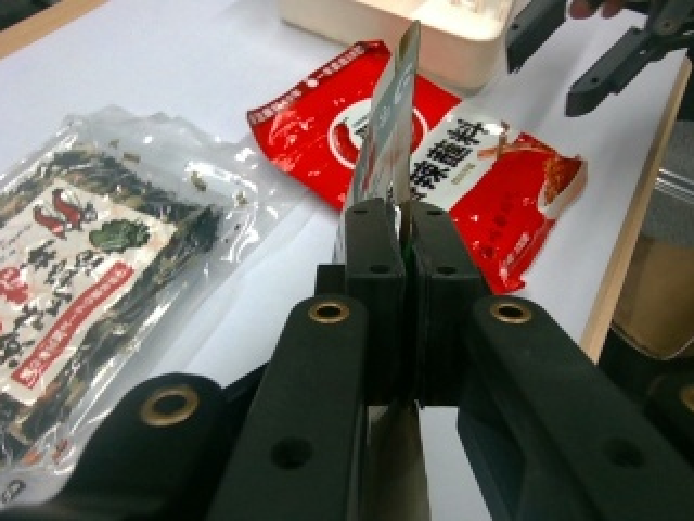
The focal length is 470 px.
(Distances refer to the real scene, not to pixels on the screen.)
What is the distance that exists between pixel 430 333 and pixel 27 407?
0.230 meters

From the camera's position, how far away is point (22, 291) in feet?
0.864

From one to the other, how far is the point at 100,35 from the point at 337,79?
0.233 metres

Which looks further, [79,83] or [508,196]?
[79,83]

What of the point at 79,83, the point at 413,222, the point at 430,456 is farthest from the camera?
the point at 79,83

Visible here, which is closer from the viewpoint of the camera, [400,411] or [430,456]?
[400,411]

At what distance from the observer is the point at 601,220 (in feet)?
1.042

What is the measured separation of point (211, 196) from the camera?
0.307 meters

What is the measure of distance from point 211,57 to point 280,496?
43.5 cm

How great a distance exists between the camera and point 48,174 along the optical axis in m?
0.319

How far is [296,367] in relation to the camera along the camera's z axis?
0.216 ft

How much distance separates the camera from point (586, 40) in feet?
1.443

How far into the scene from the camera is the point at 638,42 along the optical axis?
196 mm

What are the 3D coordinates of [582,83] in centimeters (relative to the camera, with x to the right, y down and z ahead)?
(10.4, -7.8, 20.2)

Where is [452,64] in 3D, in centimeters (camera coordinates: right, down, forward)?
(8.4, -15.6, 37.0)

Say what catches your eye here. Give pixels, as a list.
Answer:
- pouch (393, 120)

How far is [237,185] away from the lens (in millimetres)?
310

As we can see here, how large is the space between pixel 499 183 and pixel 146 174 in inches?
9.25
